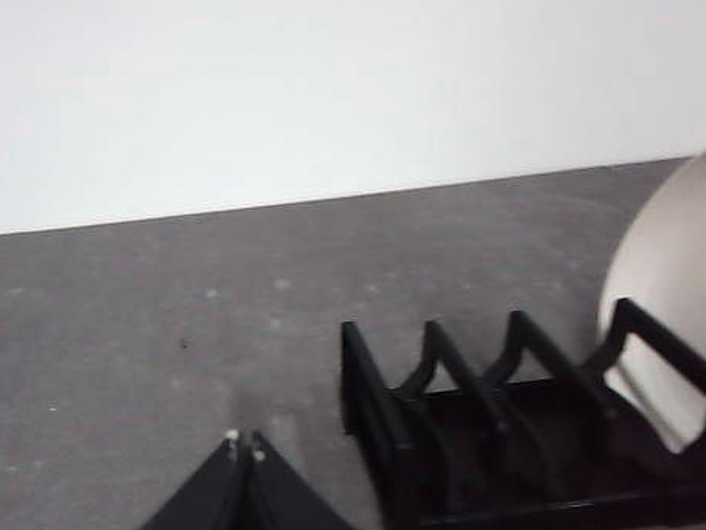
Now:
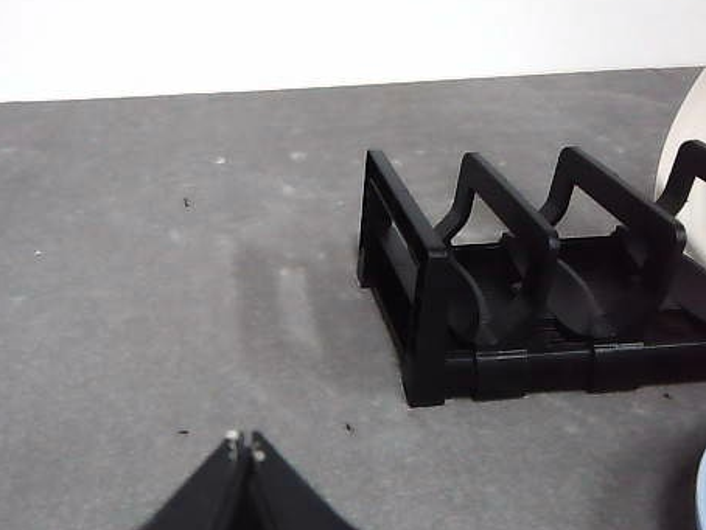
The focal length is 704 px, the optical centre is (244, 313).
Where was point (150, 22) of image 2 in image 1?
[140, 155]
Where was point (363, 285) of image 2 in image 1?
[347, 432]
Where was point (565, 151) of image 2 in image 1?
[514, 314]
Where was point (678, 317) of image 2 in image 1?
[623, 464]
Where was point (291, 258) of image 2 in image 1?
[281, 404]
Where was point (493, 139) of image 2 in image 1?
[458, 257]
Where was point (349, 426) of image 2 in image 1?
out of view
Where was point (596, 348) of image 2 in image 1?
[550, 507]
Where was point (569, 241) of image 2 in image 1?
[525, 385]
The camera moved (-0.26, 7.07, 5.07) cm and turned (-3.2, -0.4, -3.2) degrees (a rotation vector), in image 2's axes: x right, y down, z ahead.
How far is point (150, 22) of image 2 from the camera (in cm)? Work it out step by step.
In image 1: (140, 155)
Lens distortion: small
Corrected for the turn = (140, 155) rotated by (3.2, 0.4, 3.2) degrees = (154, 108)
Shift in y = 108 - 22 = 86 px
Pixels from centre = 108 - 313 = -205 px
Depth = (focal length * move down - pixels from centre * move ahead) / shift = (704 * 7.07 - (-205) * 5.07) / 86 = (4977.28 - (-1039.35)) / 86 = 6016.63 / 86 = 70.0 cm
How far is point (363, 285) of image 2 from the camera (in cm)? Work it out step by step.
In image 1: (347, 432)
Lens distortion: small
Corrected for the turn = (347, 432) rotated by (3.2, 0.4, 3.2) degrees = (346, 398)
Shift in y = 398 - 285 = 113 px
Pixels from centre = 398 - 313 = 85 px
Depth = (focal length * move down - pixels from centre * move ahead) / shift = (704 * 7.07 - 85 * 5.07) / 113 = (4977.28 - 430.95) / 113 = 4546.33 / 113 = 40.2 cm
